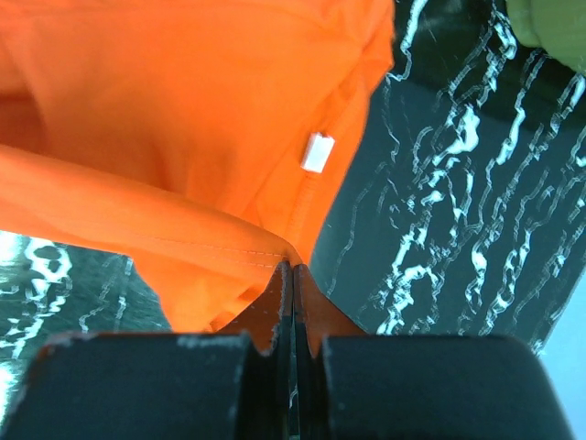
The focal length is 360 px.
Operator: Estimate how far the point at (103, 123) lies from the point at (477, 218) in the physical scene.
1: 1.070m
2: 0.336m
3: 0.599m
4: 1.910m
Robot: 2
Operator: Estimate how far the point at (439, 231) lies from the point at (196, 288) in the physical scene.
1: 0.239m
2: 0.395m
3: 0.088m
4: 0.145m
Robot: 1
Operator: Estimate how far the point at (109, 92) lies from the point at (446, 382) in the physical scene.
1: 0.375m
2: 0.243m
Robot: 2
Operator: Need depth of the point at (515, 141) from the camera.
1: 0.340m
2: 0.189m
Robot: 1
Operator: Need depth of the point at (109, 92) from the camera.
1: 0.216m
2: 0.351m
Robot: 1
